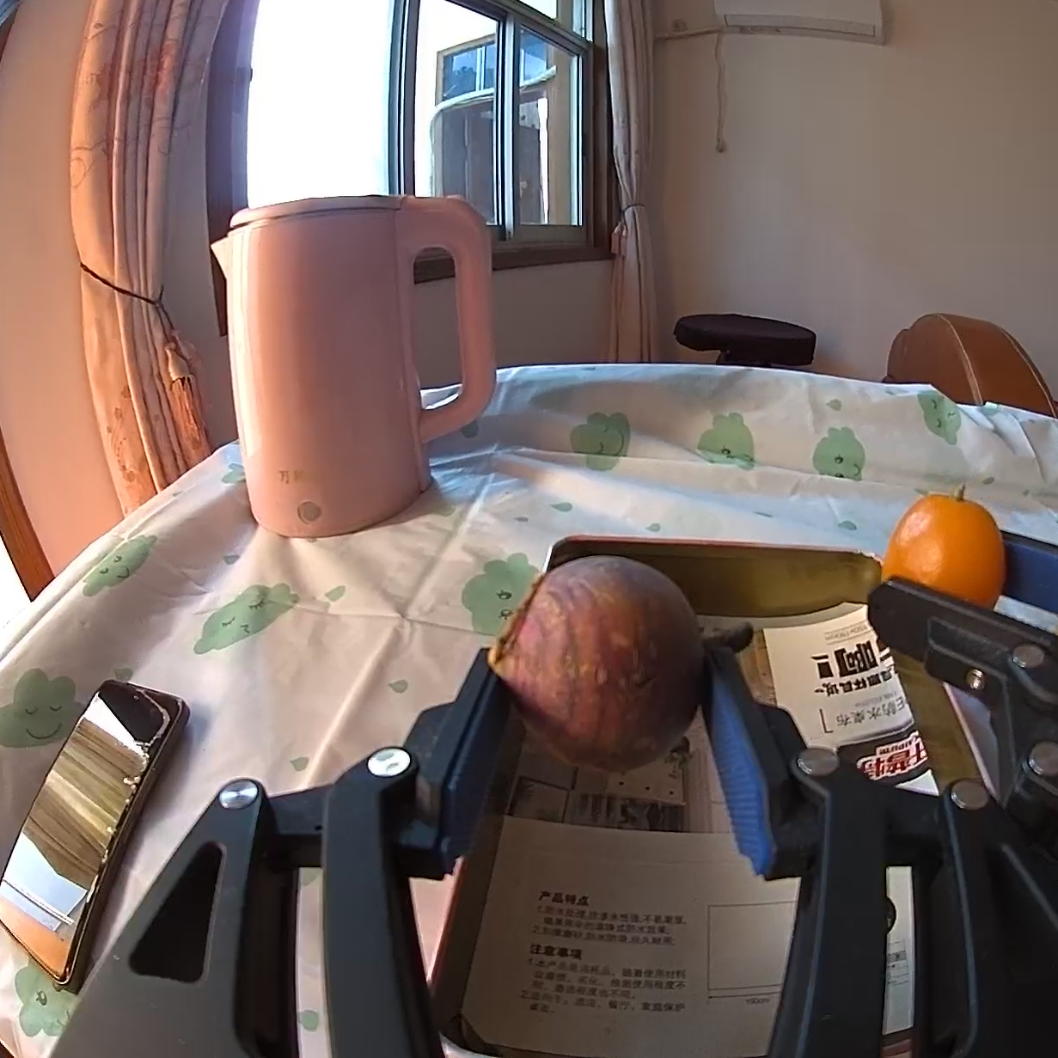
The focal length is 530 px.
Before the grasp: does the brownish-red round fruit located at (x=598, y=656) fit within a 2 cm grip aperture? No
I'd like the distance from the camera to the pink kettle located at (x=335, y=427). ~29.0 cm
For this image, determine the depth of the brownish-red round fruit located at (x=598, y=656). ~9.8 cm
